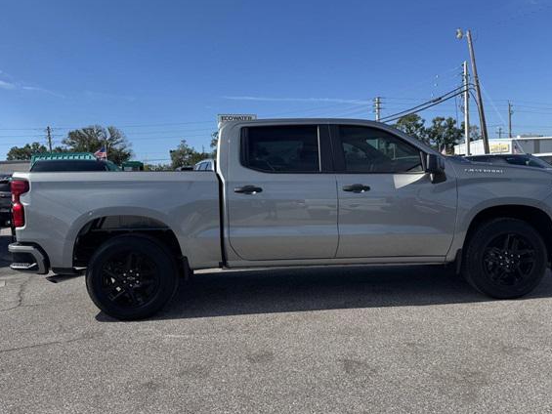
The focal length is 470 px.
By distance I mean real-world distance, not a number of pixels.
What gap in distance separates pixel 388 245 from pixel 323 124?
1.44m

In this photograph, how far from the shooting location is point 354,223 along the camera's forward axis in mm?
4762

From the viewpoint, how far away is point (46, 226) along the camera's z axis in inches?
180

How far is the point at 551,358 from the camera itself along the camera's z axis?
3.48 m

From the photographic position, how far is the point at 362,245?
15.8 feet

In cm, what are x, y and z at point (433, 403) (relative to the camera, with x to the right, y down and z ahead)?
(99, 124, 289)

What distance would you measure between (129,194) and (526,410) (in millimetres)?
3689

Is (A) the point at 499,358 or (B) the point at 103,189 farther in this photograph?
(B) the point at 103,189

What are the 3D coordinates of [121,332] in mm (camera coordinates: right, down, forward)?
(-1425, 1161, 4344)

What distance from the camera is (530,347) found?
12.2 feet

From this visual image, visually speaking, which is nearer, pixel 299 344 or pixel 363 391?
pixel 363 391

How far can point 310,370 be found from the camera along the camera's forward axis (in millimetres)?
3412

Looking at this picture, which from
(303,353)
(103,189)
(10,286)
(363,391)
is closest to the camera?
(363,391)

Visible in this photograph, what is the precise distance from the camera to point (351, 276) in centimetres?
615

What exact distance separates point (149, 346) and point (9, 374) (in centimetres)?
104

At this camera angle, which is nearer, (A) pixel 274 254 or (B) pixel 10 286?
(A) pixel 274 254

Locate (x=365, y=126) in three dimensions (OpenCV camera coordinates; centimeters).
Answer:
(95, -85, 494)

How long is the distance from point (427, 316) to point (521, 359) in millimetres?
1092

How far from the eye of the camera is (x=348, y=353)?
12.1 feet

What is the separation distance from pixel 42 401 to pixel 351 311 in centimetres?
281

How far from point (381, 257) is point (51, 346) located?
3.24m

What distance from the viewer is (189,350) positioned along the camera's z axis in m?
3.88

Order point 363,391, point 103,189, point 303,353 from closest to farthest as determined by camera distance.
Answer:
1. point 363,391
2. point 303,353
3. point 103,189
